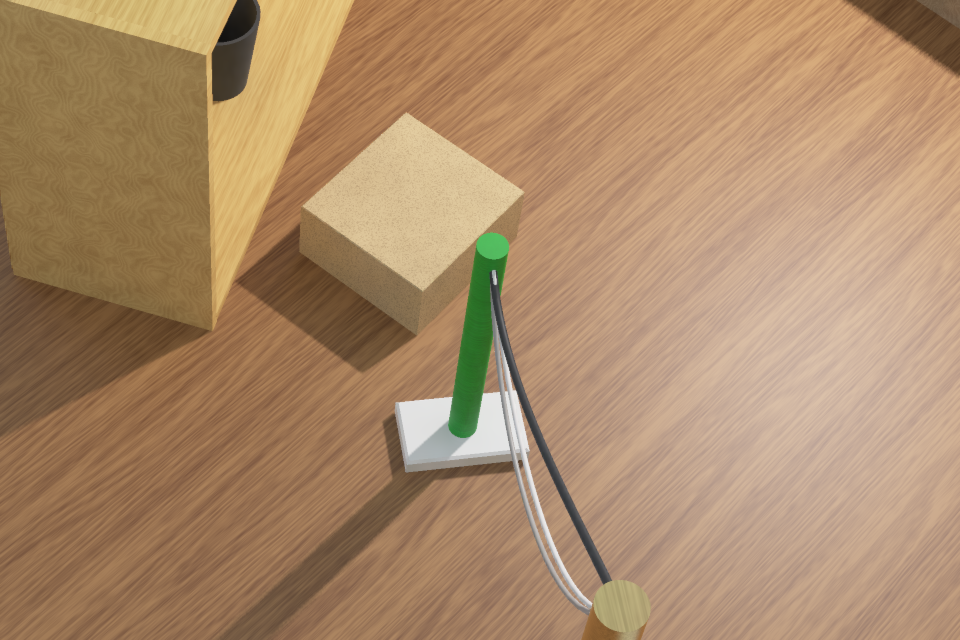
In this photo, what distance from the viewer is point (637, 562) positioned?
4.777 ft

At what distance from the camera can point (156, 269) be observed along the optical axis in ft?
4.876

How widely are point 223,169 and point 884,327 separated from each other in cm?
53.1

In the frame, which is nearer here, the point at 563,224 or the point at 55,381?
the point at 55,381

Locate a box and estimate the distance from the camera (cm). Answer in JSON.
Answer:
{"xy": [408, 221], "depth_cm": 153.4}

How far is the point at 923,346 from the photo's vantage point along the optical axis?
1587mm

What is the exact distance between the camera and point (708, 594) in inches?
56.97

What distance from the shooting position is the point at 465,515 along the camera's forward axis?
146.4cm

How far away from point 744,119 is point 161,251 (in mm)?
519

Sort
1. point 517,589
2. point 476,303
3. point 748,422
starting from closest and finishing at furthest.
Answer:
1. point 476,303
2. point 517,589
3. point 748,422

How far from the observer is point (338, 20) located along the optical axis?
1.707 meters

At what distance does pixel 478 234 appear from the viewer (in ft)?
5.030

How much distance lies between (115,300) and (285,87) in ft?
0.801

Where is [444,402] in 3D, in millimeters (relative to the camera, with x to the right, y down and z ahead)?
(-26, 60, 1499)

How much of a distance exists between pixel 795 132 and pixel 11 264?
0.644 metres

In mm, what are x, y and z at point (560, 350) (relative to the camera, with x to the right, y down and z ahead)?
(61, 23, 1552)

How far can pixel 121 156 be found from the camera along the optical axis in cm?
138.7
